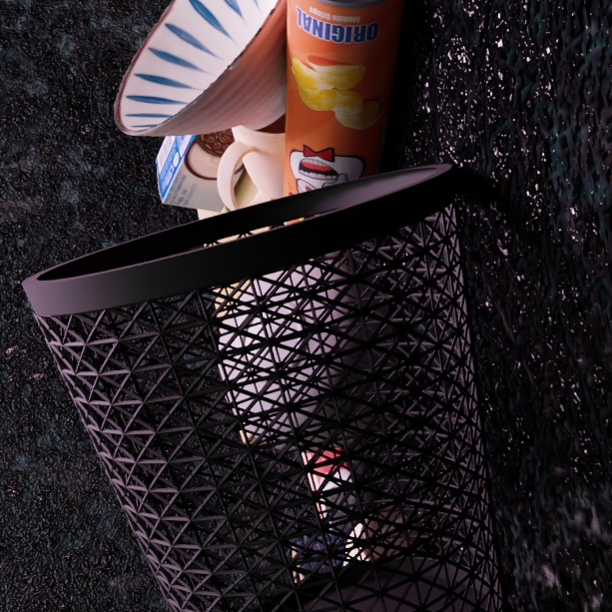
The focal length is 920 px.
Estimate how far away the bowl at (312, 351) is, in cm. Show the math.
Endpoints: (329, 253), (328, 449)
Actual span ≈ 13.2 cm
Span in pixels = √((329 - 328)² + (449 - 253)²) = 196 px
Depth = focal length · actual span / span in pixels = 920 · 13.2 / 196 = 62.0 cm
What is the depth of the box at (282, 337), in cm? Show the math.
Endpoints: (282, 270), (282, 438)
Actual span ≈ 14.3 cm
Span in pixels = 438 - 270 = 168 px
Depth = focal length · actual span / span in pixels = 920 · 14.3 / 168 = 78.3 cm
